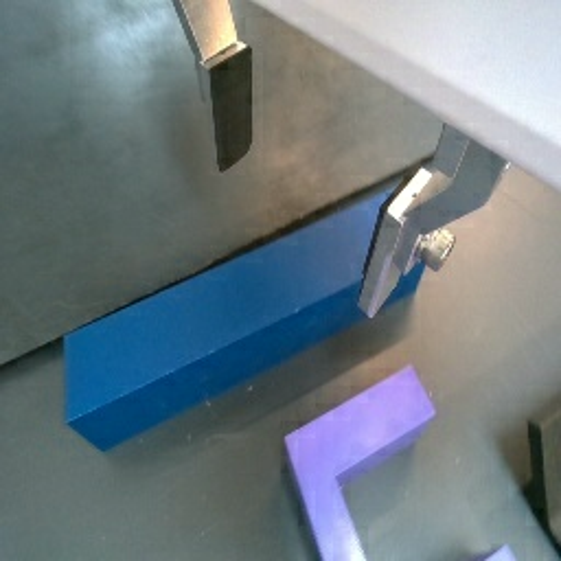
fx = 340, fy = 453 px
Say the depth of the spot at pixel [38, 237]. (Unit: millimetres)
It's about 201 millimetres away.
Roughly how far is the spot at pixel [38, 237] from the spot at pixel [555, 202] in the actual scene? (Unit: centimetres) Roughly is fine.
The distance is about 35 centimetres.
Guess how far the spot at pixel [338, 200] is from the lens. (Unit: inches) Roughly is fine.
About 10 inches from the camera.
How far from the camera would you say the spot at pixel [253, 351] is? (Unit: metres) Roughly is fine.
Roughly 0.18 metres from the viewpoint.
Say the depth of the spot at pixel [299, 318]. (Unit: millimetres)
That's 182 millimetres.
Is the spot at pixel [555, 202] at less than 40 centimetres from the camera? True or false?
True
